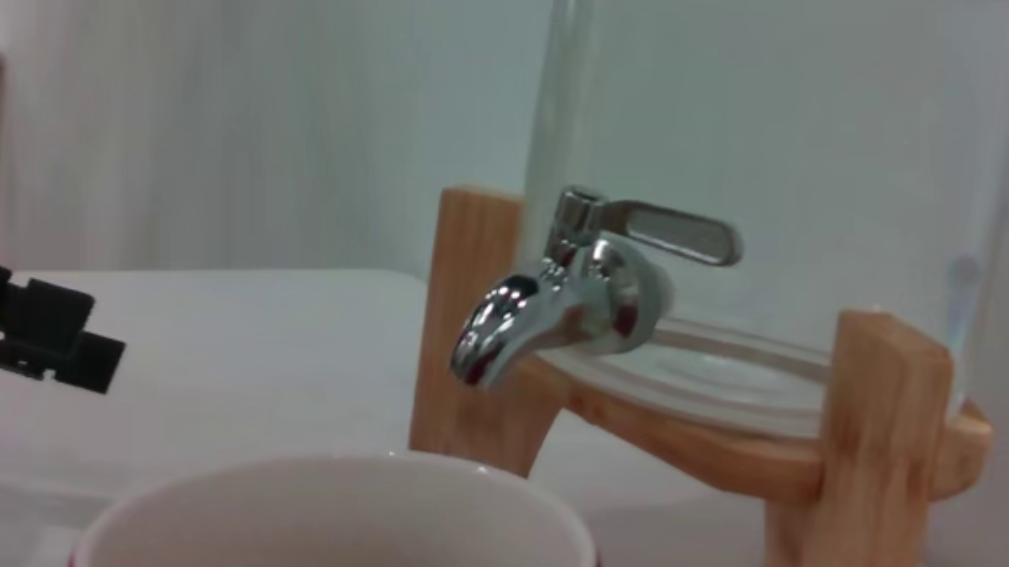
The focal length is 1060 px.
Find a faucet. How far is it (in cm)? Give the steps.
Location: (593, 294)
Edges: (470, 384), (669, 209)
Apparent span = sqrt((669 - 470)^2 + (384 - 209)^2) = 265 px
True span ≈ 7.7 cm
Distance from the camera = focal length * true span / apparent span = 1060 * 7.7 / 265 = 30.8 cm
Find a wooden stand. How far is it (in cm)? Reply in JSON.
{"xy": [850, 492], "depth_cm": 28.3}
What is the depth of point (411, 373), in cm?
65.7
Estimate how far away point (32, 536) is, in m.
0.41
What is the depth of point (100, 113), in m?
1.40
